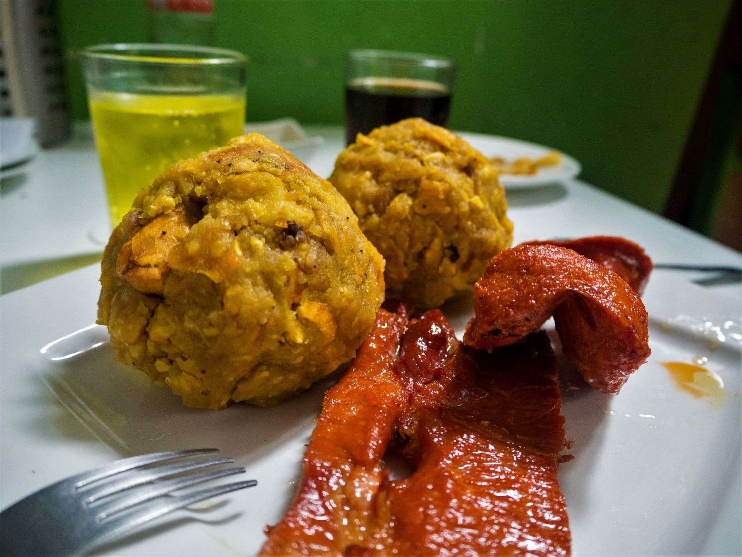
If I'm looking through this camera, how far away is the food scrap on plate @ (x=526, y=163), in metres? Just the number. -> 0.494
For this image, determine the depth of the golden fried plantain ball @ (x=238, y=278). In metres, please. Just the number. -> 0.240
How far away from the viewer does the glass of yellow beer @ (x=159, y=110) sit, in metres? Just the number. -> 0.338
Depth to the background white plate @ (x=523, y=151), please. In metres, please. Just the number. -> 0.528
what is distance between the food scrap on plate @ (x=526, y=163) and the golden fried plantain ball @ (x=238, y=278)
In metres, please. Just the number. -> 0.298
